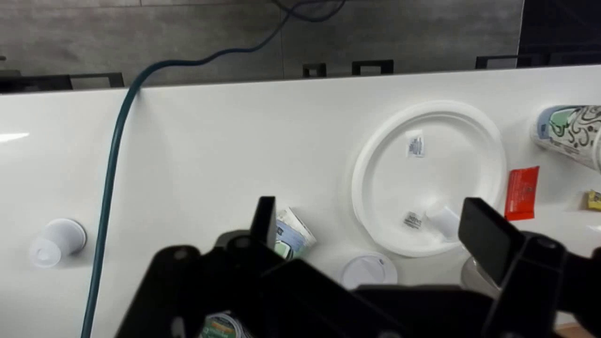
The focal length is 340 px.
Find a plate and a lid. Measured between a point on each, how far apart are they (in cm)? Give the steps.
Plate: at (446, 164), depth ≈ 48.7 cm
Lid: at (368, 272), depth ≈ 51.1 cm
Difference across the image ≈ 19.1 cm
Depth difference = 51.1 − 48.7 = 2.4 cm
Distance = √(difference across the image² + depth difference²) = √(19.1² + 2.4²) = 19.3 cm
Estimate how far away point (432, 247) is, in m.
0.507
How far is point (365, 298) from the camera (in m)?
0.085
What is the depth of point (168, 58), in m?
1.186
